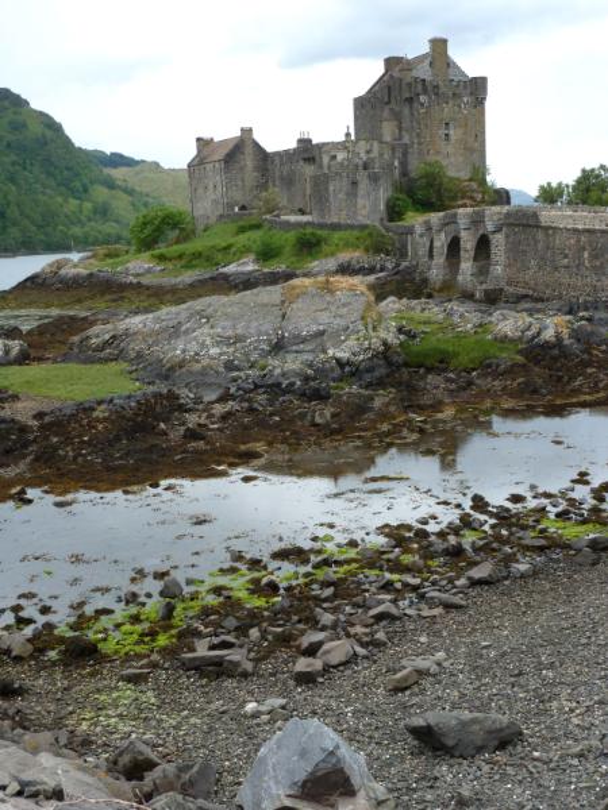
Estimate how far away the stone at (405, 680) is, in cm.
1227.3
